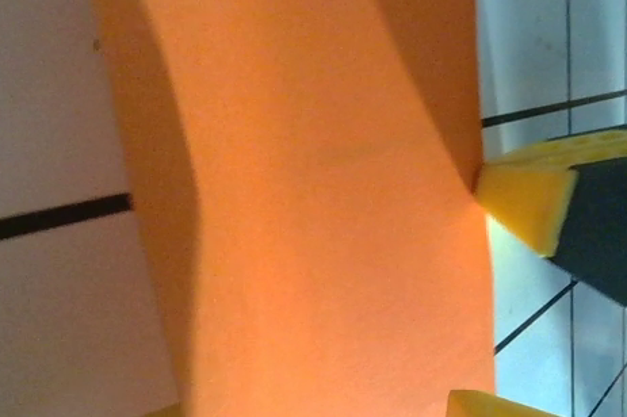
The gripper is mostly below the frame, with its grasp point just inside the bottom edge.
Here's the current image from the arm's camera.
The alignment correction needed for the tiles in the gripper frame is 0.059 meters to the left and 0.055 meters up.
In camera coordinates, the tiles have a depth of 0.093 meters.
